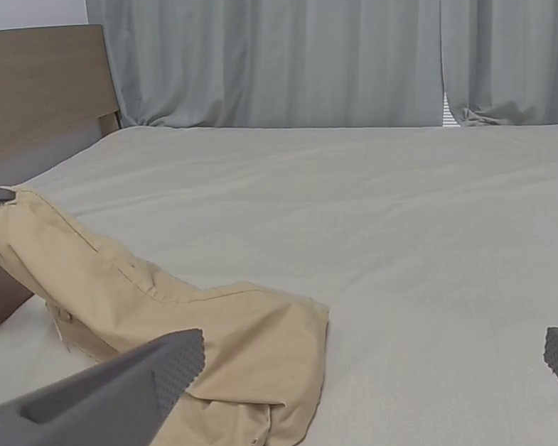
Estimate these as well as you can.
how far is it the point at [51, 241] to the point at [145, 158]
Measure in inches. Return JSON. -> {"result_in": 35.1}
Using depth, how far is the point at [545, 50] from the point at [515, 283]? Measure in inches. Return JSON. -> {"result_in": 44.0}
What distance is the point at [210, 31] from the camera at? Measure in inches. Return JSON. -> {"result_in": 53.8}
